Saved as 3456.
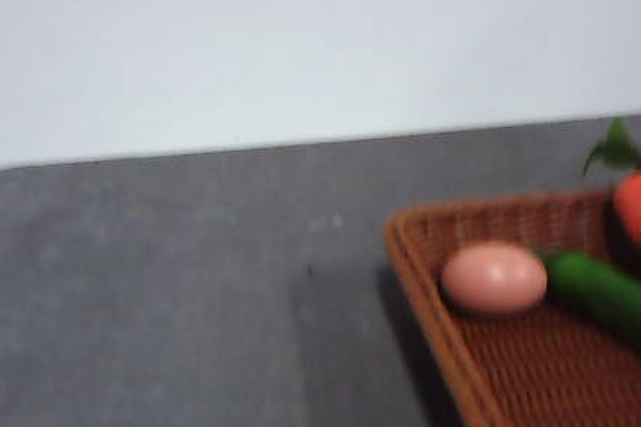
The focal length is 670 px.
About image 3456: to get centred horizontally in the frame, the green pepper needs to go left.
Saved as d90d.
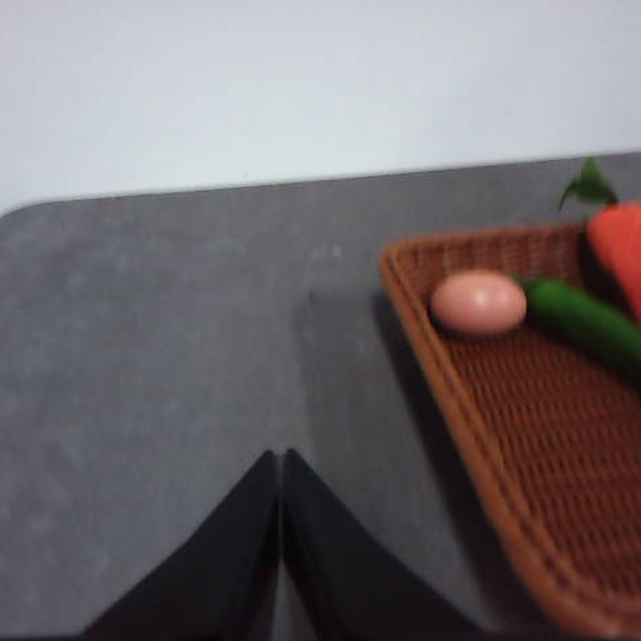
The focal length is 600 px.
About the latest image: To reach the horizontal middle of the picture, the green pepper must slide left.
